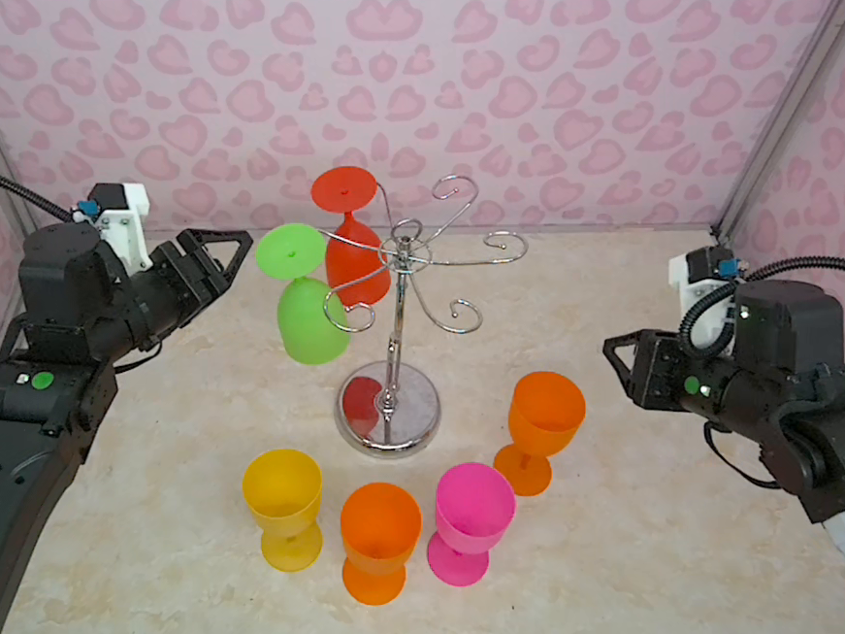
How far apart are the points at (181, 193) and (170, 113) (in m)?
0.157
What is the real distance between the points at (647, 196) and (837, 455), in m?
0.823
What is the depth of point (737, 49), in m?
1.013
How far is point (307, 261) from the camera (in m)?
0.745
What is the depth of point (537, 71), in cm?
103.6
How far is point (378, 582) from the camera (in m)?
0.860
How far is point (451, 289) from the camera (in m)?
1.142
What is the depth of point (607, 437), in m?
0.991
